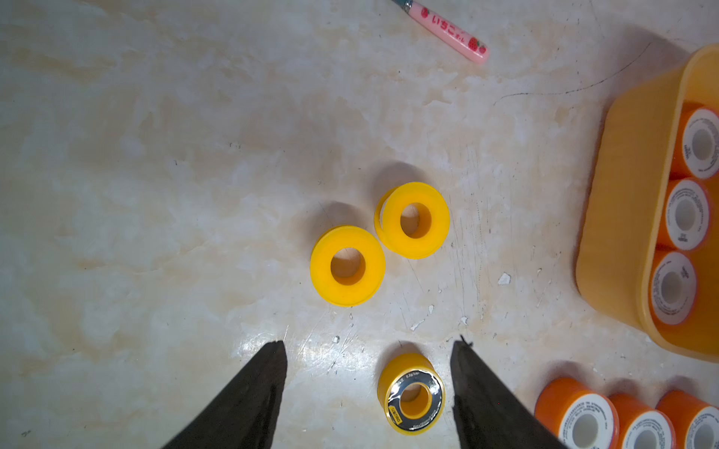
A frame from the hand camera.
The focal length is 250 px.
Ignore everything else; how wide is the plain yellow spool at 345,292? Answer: 5.7 centimeters
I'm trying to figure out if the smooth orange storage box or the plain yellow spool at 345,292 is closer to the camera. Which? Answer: the plain yellow spool
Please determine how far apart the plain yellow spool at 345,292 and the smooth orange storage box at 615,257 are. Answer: 23.3 centimeters
